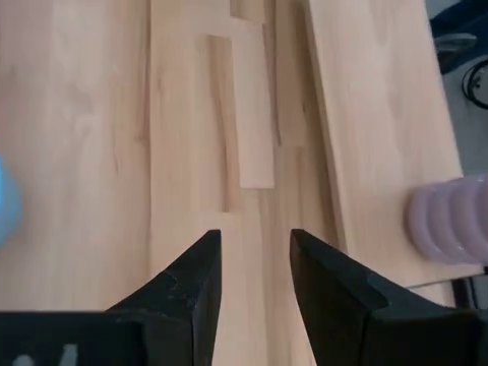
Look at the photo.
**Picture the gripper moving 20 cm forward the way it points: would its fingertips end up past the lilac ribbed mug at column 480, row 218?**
Yes

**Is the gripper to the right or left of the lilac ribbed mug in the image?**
Left

